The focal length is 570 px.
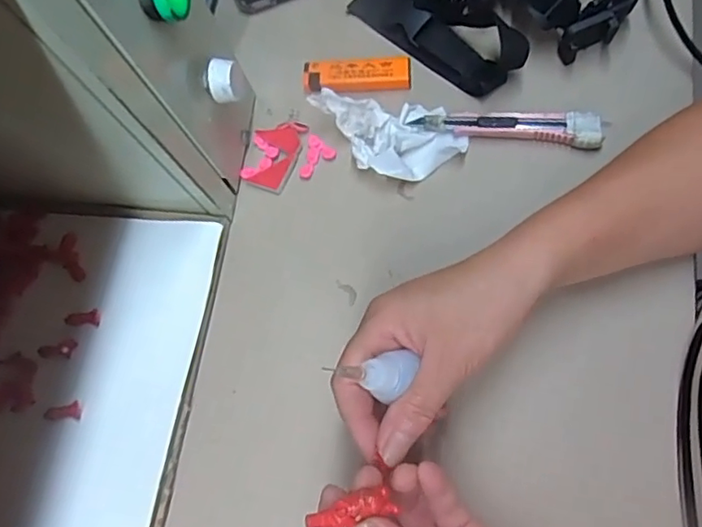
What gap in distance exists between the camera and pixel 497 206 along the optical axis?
1.298 ft

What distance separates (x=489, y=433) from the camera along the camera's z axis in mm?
341

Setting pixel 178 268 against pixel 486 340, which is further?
pixel 178 268

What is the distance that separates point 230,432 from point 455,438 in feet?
0.458

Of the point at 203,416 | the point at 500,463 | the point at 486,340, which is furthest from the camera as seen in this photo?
the point at 203,416

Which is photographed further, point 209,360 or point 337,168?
point 337,168

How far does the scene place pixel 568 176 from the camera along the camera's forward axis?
391mm

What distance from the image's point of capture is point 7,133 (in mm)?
340

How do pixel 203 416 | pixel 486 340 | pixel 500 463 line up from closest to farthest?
pixel 486 340 → pixel 500 463 → pixel 203 416

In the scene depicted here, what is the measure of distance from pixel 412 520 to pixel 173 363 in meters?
0.178

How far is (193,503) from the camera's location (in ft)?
1.156

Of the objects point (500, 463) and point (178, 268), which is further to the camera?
point (178, 268)

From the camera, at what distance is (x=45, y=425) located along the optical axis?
37.3 centimetres

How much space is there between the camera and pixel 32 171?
0.384 m

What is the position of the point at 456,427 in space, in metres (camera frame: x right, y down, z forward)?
(0.066, 0.102, 0.343)

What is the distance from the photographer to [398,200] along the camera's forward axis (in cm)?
40.5

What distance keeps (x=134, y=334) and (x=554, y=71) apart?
0.350m

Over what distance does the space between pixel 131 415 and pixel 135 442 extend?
17 mm

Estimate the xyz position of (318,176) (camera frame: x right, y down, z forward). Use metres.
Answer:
(-0.021, -0.062, 0.421)

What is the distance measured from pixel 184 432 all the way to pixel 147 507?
45 mm

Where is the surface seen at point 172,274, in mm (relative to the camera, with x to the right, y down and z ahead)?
(-114, 8, 394)

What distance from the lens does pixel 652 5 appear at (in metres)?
0.409

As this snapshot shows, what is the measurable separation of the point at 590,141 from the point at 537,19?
0.097 m
